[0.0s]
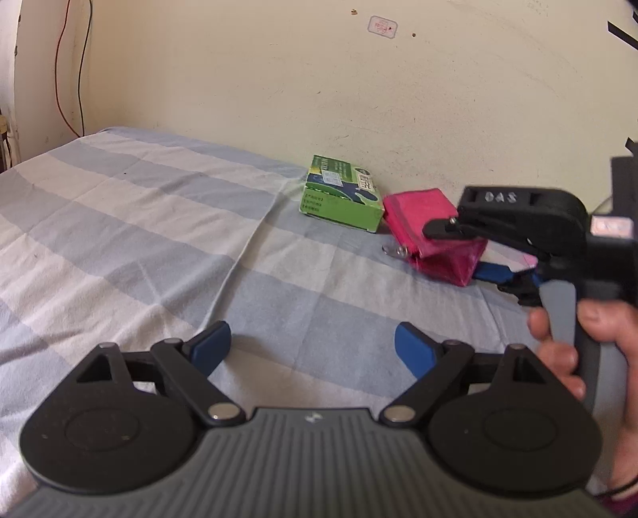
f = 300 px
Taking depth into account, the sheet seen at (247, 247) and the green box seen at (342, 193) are 4.3 in apart.
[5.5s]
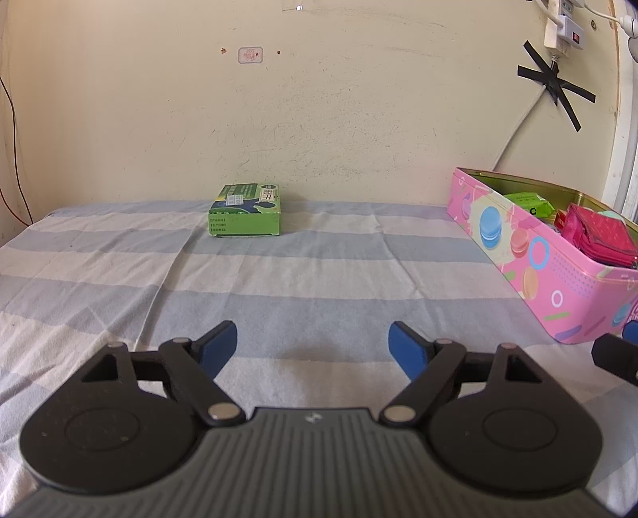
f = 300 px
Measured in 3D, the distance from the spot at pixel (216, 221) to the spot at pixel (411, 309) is 8.6 in.
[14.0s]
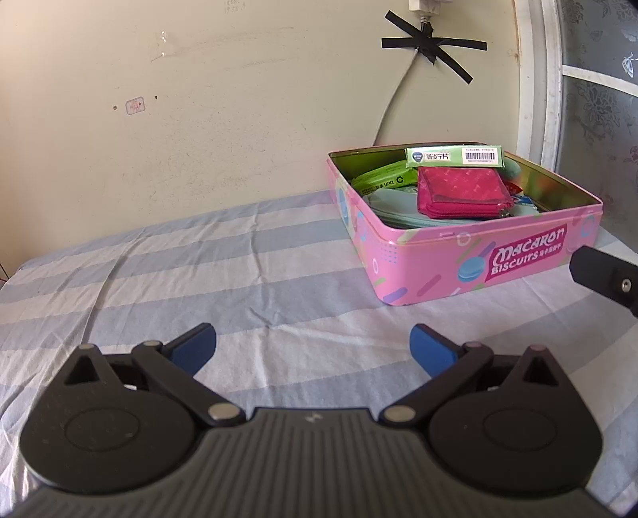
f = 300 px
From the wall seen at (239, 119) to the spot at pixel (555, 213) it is 17.9 in.
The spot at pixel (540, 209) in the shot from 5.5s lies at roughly 11.8 in from the camera.
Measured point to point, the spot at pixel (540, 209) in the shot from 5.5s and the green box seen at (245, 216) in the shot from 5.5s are 14.6 in apart.
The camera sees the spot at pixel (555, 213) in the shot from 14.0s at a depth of 8.3 in.
